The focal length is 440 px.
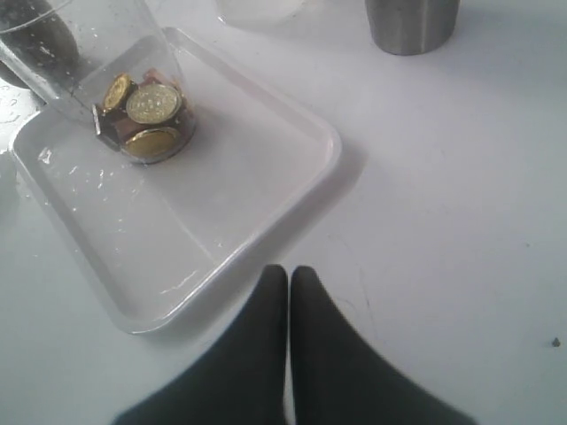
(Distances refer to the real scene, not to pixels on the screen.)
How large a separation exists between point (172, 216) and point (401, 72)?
0.19 m

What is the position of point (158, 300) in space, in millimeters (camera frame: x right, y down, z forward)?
(-76, 65, 268)

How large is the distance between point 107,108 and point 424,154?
0.20 metres

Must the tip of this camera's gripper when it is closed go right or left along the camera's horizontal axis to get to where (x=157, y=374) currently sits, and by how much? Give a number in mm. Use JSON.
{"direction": "left", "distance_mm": 71}

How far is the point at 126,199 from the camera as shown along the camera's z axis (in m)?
0.32

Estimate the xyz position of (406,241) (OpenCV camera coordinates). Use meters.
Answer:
(0.071, 0.027, 0.250)

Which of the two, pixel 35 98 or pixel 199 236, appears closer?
pixel 199 236

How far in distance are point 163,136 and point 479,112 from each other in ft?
0.69

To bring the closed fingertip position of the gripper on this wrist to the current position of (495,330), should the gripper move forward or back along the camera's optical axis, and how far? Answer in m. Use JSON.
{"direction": "forward", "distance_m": 0.095}

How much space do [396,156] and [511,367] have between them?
13.4cm

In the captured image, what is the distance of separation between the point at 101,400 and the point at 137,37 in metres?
0.21

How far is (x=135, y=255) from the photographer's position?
0.29 metres

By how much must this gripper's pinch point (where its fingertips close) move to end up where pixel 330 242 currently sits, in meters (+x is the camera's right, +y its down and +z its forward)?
(0.027, -0.005, 0.141)

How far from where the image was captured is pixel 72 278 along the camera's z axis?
0.29 m

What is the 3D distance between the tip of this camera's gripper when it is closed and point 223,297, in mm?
142

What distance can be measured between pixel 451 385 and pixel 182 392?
184 mm

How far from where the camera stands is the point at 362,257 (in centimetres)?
25.2

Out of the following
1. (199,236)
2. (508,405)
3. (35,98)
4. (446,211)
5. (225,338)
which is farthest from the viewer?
(35,98)

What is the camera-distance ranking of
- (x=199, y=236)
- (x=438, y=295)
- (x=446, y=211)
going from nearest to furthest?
(x=438, y=295) → (x=446, y=211) → (x=199, y=236)

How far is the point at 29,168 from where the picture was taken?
0.36 metres

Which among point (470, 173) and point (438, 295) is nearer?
point (438, 295)

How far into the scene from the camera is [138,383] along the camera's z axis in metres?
0.25

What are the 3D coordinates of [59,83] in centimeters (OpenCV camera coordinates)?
(-13.0, -6.4, 25.7)

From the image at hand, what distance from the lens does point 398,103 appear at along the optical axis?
304 mm

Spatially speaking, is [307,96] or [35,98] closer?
[307,96]

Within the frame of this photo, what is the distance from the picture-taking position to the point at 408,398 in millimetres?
62

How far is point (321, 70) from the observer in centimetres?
33.9
